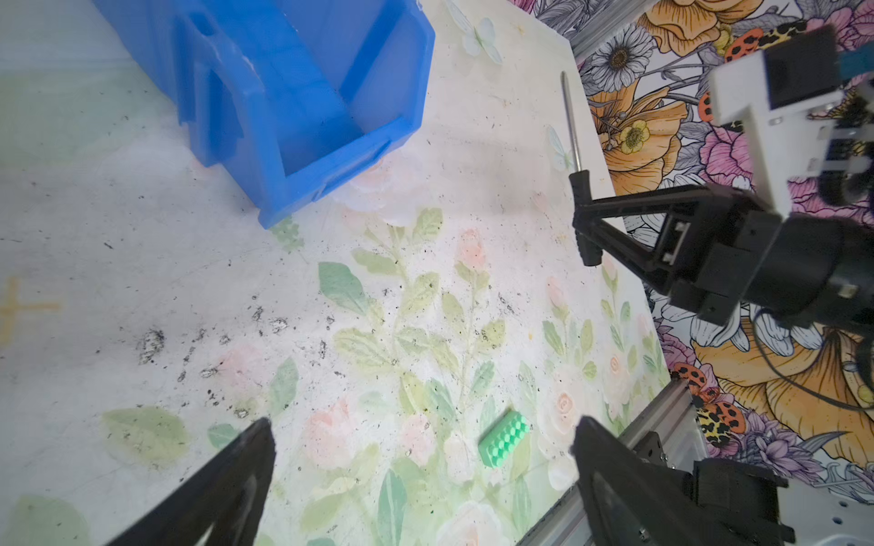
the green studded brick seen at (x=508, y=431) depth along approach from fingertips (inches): 5.6
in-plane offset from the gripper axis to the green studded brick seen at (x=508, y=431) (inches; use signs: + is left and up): -3.3, -7.5
